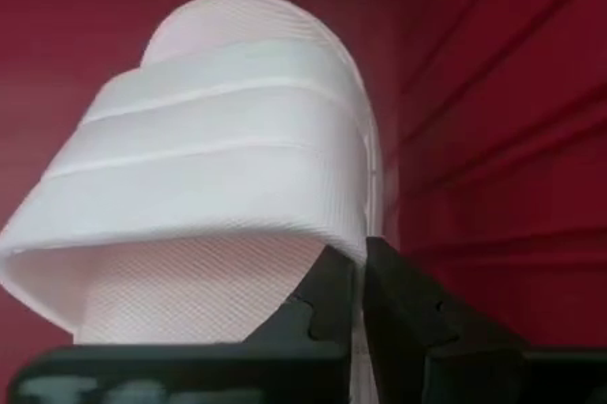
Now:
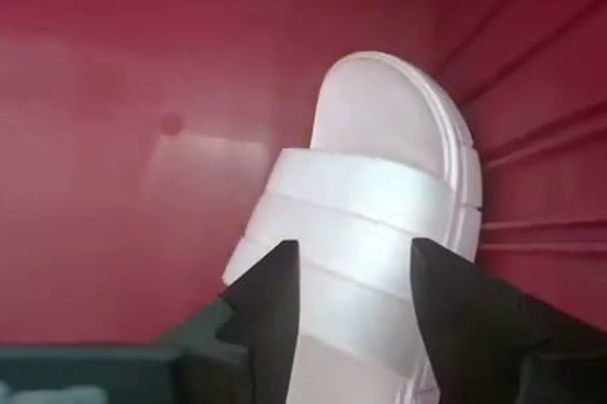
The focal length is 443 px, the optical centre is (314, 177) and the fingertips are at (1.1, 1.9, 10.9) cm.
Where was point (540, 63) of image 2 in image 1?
[515, 62]
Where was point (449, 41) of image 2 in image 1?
[414, 58]
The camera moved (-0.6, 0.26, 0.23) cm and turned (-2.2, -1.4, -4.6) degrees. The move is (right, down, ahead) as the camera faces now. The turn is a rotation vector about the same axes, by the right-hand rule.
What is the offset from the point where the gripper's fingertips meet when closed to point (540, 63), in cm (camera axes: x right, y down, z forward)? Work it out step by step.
In image 1: (515, 62)
Lens distortion: small
With the camera's turn undone = (515, 62) rotated by (2.2, 1.4, 4.6) degrees = (540, 60)
Parallax in y = 60 − 63 = -3 px, too small to triangulate
Depth ≈ 15.2 cm
Right of the camera = (x − centre x) × depth / focal length = (540 − 314) × 15.2 / 443 = 7.8 cm
Down from the camera = (y − centre y) × depth / focal length = (63 − 177) × 15.2 / 443 = -3.9 cm
From the fingertips = (right, down, depth) − fingertips = (7.8, -3.9, 15.2) − (1.1, 1.9, 10.9) = (6.7, -5.8, 4.3) cm
Would closing now pinch that exact spot? no
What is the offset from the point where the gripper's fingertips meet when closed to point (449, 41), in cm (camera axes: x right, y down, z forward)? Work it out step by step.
In image 1: (414, 58)
Lens distortion: small
With the camera's turn undone = (414, 58) rotated by (2.2, 1.4, 4.6) degrees = (437, 48)
Parallax in x = 437 − 449 = -12 px
Pixels from centre = 437 − 314 = 123 px
Depth = (focal length × move right − pixels from centre × move ahead) / parallax = (443 × (-0.6) − 123 × 0.23) / (-12) = (-265.8 − 28.29) / (-12) = -294.09 / (-12) = 24.5 cm
Right of the camera = (x − centre x) × depth / focal length = (449 − 314) × 24.5 / 443 = 7.5 cm
Down from the camera = (y − centre y) × depth / focal length = (41 − 177) × 24.5 / 443 = -7.5 cm
From the fingertips = (right, down, depth) − fingertips = (7.5, -7.5, 24.5) − (1.1, 1.9, 10.9) = (6.4, -9.4, 13.6) cm
Would closing now pinch that exact spot? no
